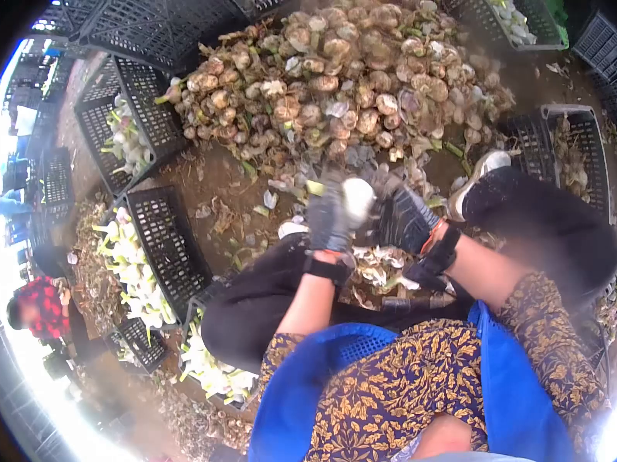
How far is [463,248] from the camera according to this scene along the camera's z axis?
0.262 meters

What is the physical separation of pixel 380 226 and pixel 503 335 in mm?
251

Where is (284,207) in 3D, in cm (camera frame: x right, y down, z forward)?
(-6.7, -6.4, 65.7)

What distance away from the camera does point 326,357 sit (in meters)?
0.289

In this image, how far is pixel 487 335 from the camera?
0.174 meters

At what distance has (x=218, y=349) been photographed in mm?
333

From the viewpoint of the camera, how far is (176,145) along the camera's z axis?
2.052ft

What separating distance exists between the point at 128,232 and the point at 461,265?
0.814 metres

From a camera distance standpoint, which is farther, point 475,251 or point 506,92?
point 506,92

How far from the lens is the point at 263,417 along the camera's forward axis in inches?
7.11

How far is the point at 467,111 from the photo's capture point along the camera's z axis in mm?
452

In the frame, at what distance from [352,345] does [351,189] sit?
230 mm

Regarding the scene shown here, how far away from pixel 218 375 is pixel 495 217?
0.880 metres

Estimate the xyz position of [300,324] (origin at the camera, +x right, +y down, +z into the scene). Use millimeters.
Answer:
(-12, 126, 302)

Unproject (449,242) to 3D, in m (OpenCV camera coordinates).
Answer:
(0.185, 0.015, 0.273)

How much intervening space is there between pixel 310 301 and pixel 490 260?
0.822 feet

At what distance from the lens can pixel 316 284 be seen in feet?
1.035

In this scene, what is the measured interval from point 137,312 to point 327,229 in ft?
2.539

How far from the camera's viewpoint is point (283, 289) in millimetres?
371
